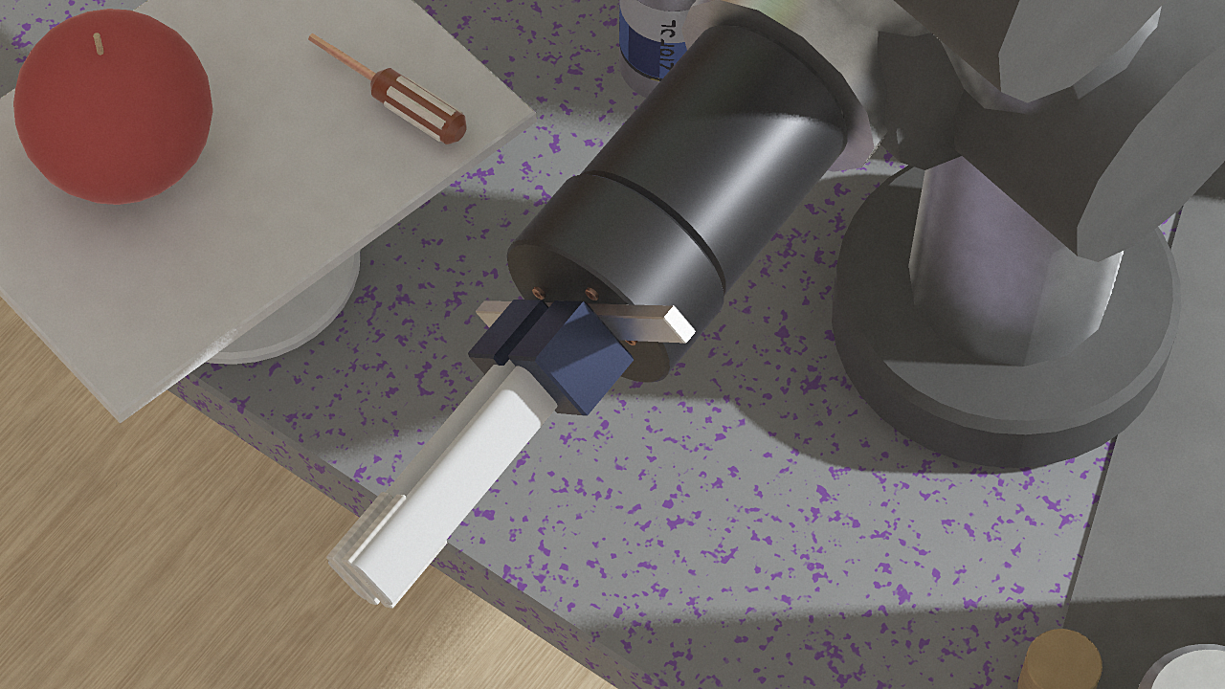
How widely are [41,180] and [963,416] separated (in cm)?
37.3

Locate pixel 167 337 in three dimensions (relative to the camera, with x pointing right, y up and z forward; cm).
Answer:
(-16.8, 0.3, 109.2)

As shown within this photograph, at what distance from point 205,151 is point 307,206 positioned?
49 millimetres

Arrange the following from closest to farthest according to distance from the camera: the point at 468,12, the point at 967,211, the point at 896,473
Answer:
the point at 967,211, the point at 896,473, the point at 468,12

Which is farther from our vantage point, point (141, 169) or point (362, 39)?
point (362, 39)

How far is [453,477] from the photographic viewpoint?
3.046ft

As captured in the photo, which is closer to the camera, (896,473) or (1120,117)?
(1120,117)

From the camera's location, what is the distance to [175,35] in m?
1.097

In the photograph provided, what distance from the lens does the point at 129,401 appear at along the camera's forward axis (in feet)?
3.536

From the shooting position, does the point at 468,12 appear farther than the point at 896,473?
Yes

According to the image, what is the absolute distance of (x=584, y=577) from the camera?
1.138 meters

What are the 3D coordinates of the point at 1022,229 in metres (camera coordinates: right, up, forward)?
(0.151, 0.043, 1.067)

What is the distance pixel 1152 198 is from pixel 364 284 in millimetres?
347

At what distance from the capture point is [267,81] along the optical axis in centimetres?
115.5

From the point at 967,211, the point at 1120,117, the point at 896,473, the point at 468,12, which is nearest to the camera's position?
the point at 1120,117

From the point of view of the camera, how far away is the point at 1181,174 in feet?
3.399

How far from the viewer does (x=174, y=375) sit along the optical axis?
1086 mm

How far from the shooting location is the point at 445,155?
1.137 metres

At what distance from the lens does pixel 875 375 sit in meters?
1.152

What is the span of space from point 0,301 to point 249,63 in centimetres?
114.0

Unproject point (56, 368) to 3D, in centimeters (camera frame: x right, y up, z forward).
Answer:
(-42.6, -1.9, 221.7)

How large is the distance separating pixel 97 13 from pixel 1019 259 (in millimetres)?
360
